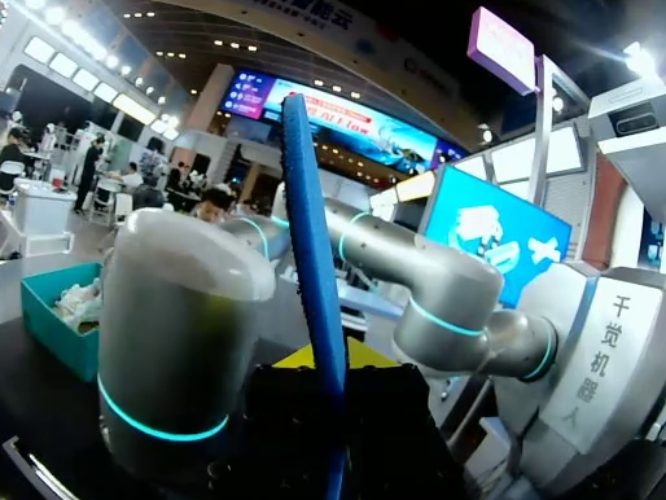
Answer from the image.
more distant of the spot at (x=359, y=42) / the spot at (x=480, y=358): the spot at (x=359, y=42)
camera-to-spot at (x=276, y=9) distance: 404 centimetres
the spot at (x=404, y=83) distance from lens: 491 centimetres
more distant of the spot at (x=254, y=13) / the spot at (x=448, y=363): the spot at (x=254, y=13)
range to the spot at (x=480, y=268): 33 centimetres
